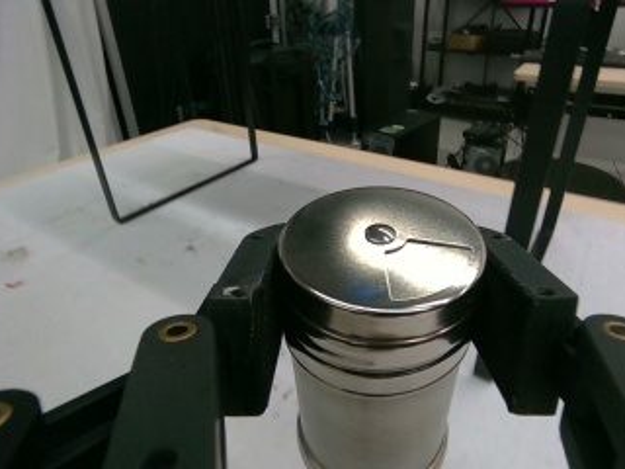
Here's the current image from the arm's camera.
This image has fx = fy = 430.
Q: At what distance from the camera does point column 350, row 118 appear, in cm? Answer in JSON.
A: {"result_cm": 255.8}
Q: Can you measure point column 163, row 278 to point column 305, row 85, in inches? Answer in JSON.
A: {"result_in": 79.2}
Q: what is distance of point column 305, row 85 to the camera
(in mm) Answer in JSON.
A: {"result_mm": 2188}
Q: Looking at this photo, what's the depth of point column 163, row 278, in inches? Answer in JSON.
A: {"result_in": 13.6}
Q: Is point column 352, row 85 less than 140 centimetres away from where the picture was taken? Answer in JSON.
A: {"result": false}
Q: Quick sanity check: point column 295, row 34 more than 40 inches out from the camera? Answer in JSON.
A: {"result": true}
